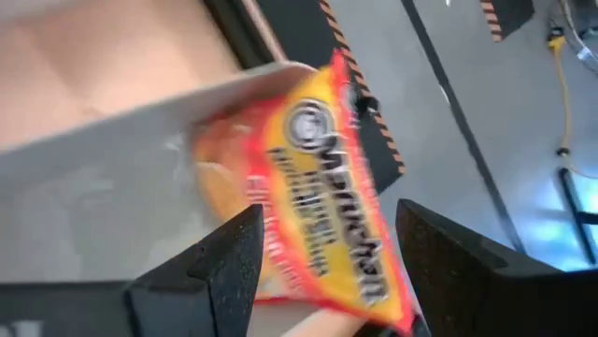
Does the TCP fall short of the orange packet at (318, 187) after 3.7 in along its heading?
nope
